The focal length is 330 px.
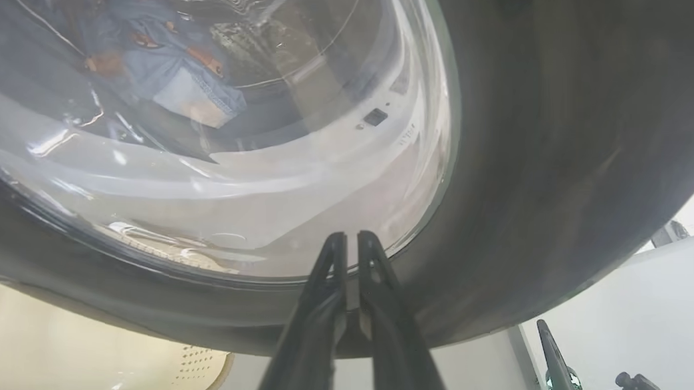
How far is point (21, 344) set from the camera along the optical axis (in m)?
0.41

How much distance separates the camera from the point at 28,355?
0.41m

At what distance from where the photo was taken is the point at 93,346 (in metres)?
0.46

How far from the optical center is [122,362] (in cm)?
47.3

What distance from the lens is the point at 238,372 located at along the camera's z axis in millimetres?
550

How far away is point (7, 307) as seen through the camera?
406 millimetres
